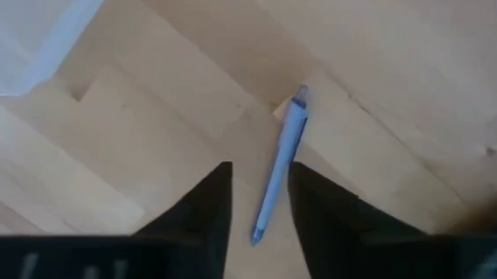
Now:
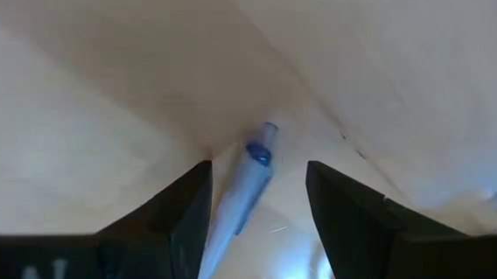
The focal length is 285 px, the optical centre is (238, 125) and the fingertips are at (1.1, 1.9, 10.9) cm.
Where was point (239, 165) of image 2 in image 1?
[288, 113]
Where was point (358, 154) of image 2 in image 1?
[362, 109]
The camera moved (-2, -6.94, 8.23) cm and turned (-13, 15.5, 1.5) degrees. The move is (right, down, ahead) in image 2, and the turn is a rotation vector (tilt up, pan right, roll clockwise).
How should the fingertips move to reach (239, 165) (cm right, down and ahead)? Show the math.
Same point in image 1: (288, 113)
Lens distortion: small
With the camera's turn undone = (288, 113) rotated by (13, -15.5, -1.5) degrees = (209, 46)
Disparity in y = 46 − 165 = -119 px
Pixels from centre = 46 − 125 = -79 px
Depth = (focal length × move down − pixels from centre × move ahead) / disparity = (285 × (-6.94) − (-79) × 8.23) / (-119) = (-1977.9 − (-650.17)) / (-119) = -1327.73 / (-119) = 11.2 cm
Right of the camera = (x − centre x) × depth / focal length = (239 − 238) × 11.2 / 285 = 0.0 cm
Down from the camera = (y − centre y) × depth / focal length = (165 − 125) × 11.2 / 285 = 1.6 cm
Offset = (right, down, depth) − fingertips = (0.0, 1.6, 11.2) − (1.1, 1.9, 10.9) = (-1.1, -0.3, 0.3) cm
Is that point where the fingertips would close? yes
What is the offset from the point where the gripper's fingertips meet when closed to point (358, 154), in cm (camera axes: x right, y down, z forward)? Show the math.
Same point in image 1: (362, 109)
Lens distortion: small
With the camera's turn undone = (362, 109) rotated by (13, -15.5, -1.5) degrees = (280, 43)
Disparity in y = 43 − 154 = -111 px
Pixels from centre = 43 − 125 = -82 px
Depth = (focal length × move down − pixels from centre × move ahead) / disparity = (285 × (-6.94) − (-82) × 8.23) / (-111) = (-1977.9 − (-674.86)) / (-111) = -1303.04 / (-111) = 11.7 cm
Right of the camera = (x − centre x) × depth / focal length = (358 − 238) × 11.7 / 285 = 4.9 cm
Down from the camera = (y − centre y) × depth / focal length = (154 − 125) × 11.7 / 285 = 1.2 cm
Offset = (right, down, depth) − fingertips = (4.9, 1.2, 11.7) − (1.1, 1.9, 10.9) = (3.8, -0.7, 0.8) cm
Is that point where the fingertips would close? maybe
